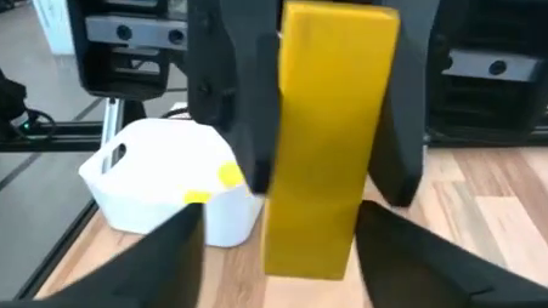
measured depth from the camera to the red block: No red block in view.
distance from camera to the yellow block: 9.6 centimetres.
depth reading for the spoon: No spoon in view.
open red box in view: No.
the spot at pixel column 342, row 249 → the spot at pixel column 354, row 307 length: 26.7 centimetres.
